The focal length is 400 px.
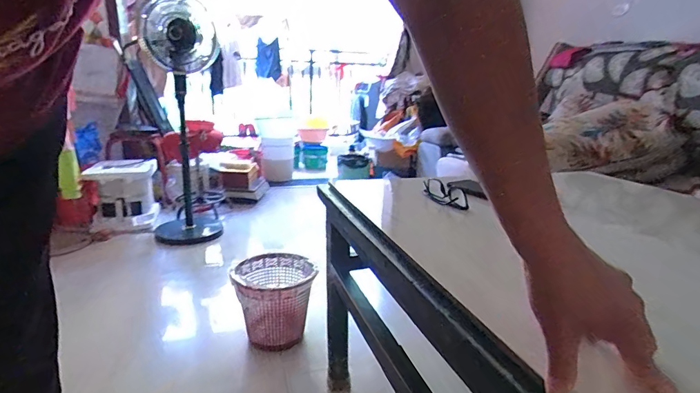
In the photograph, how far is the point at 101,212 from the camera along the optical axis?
7.342 feet

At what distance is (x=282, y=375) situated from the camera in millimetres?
1182

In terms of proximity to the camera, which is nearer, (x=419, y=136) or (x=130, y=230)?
(x=130, y=230)

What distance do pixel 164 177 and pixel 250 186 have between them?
1.873 ft

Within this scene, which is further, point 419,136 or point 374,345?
point 419,136

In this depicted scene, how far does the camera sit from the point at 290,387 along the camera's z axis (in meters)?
1.172

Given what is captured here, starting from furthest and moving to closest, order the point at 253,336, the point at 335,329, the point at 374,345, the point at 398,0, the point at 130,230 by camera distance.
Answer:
the point at 130,230
the point at 253,336
the point at 335,329
the point at 374,345
the point at 398,0

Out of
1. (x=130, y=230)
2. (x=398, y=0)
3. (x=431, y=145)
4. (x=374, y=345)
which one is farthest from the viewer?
(x=431, y=145)

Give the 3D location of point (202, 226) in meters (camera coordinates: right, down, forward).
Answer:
(-0.935, 0.191, 2.517)

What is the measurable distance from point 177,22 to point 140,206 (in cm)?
109.6

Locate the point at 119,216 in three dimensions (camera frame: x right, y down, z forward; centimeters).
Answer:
(-130.1, 11.5, 224.2)

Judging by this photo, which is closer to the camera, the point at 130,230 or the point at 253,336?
the point at 253,336

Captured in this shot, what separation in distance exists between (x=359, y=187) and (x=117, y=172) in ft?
4.950

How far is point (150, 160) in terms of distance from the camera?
2469mm

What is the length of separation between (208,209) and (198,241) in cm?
37.3

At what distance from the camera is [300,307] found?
1228 millimetres

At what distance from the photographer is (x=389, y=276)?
56.1 centimetres

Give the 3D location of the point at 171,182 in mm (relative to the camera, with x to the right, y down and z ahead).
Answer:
(-1204, -95, 2676)

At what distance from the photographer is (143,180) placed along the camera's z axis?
239.9cm

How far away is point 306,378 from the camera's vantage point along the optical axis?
1.226m

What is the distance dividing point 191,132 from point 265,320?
4.837 feet

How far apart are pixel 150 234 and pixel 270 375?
1.409 meters

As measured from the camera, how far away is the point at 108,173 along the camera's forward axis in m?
2.329
